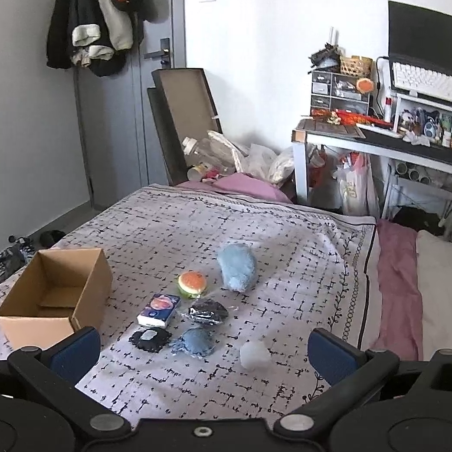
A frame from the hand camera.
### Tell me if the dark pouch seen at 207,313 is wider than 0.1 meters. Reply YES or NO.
NO

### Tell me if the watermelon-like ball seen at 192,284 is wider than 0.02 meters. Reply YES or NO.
YES

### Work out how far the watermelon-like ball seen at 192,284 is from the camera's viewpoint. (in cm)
roughly 60 centimeters

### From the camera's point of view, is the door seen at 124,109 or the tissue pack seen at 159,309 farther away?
the door

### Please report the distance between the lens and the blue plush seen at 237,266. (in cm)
roughly 59 centimeters

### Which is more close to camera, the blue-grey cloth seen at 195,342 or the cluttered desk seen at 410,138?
the blue-grey cloth

